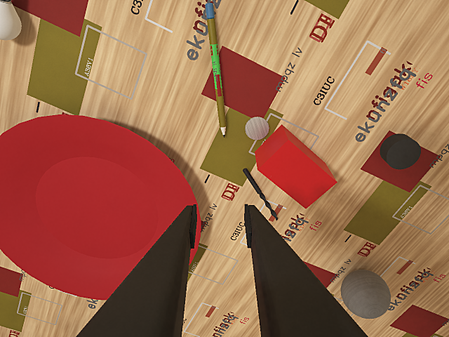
[request] How far should you strafe to line up with the pen at (x=216, y=65)? Use meters. Use signs: + is right.
[reply] -0.003
[request] What depth does the camera see pixel (x=203, y=143) at? Use meters.
[reply] 0.332
[request] Which way and how far, on each of its three axes, should the hand travel to reach pixel (x=196, y=328)? Use meters. Count right and up and forward as positive.
[reply] (-0.038, -0.336, 0.165)
[request] Q: lateral offset of the coin at (x=257, y=128) from the end effector's fingertips. Use meters. Positive means right.
[reply] 0.038
